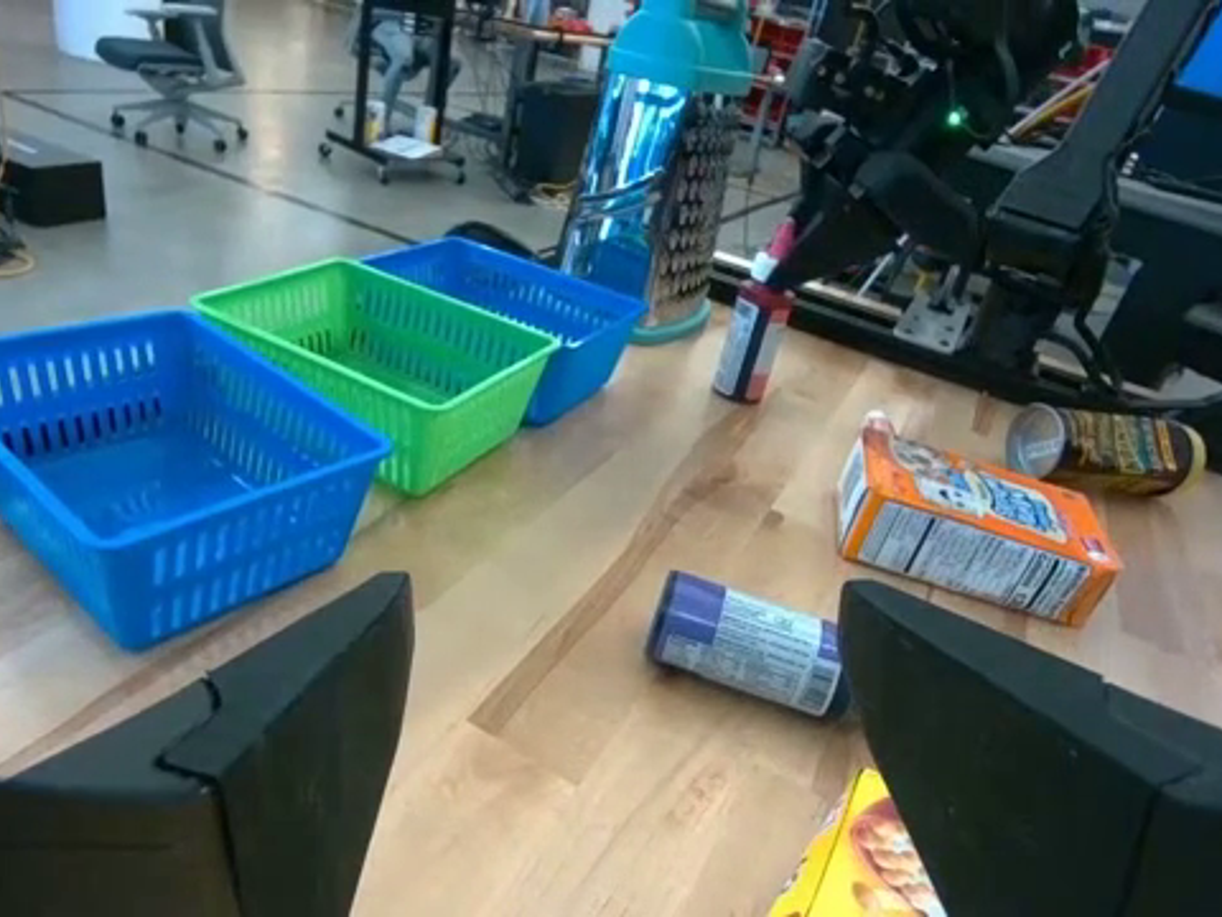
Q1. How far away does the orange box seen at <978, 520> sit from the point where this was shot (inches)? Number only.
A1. 17.1

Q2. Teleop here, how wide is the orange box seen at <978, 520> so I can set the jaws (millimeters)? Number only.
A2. 78

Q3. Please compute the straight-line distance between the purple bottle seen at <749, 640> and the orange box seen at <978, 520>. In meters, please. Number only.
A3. 0.178

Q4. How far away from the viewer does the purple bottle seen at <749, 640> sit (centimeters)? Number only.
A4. 33.8

